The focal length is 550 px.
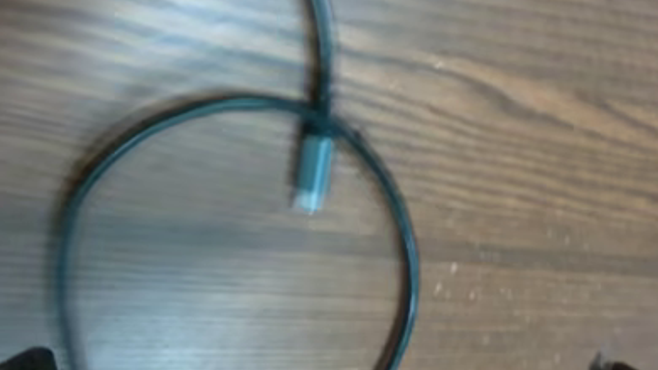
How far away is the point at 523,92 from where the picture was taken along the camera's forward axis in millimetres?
223

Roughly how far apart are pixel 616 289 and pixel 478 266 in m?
0.099

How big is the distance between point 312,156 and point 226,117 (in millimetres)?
33

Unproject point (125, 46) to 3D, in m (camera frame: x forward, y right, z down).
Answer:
(0.160, -0.059, -0.040)

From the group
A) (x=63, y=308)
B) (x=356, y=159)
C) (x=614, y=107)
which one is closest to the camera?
(x=63, y=308)

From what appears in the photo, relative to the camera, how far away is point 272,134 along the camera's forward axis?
18.6 cm

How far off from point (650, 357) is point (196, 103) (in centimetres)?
30.3

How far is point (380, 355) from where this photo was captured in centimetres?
23.6

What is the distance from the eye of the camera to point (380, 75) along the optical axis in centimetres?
19.5

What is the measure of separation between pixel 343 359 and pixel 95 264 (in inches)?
4.24

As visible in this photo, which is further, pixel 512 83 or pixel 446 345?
pixel 446 345

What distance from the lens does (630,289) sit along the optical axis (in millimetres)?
292

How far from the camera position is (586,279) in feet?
0.903

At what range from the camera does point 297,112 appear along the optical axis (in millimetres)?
186

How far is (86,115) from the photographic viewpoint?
162 millimetres

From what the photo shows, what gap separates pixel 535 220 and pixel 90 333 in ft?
0.618

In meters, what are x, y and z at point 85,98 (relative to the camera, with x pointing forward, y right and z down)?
(0.160, -0.071, -0.025)

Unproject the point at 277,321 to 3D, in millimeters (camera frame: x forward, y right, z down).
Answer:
(210, -20, 52)

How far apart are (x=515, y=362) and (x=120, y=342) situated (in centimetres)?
18.9

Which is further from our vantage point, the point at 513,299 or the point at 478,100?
the point at 513,299

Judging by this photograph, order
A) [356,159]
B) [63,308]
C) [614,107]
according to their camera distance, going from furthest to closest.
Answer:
[614,107] → [356,159] → [63,308]

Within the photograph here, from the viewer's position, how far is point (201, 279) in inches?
7.58

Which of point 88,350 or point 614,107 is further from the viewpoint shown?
point 614,107
